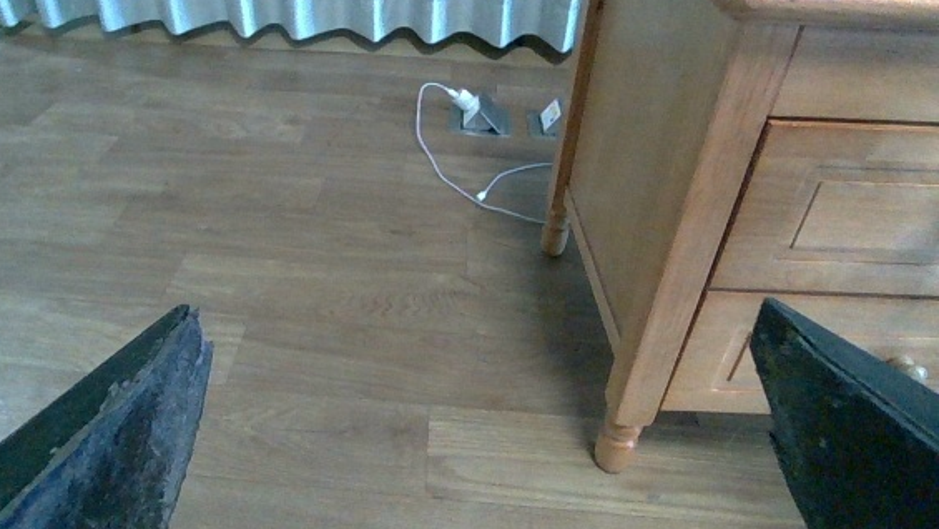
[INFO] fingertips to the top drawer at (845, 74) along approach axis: 321 mm
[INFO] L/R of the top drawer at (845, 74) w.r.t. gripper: right
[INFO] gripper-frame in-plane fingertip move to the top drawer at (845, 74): right by 268 mm and down by 73 mm
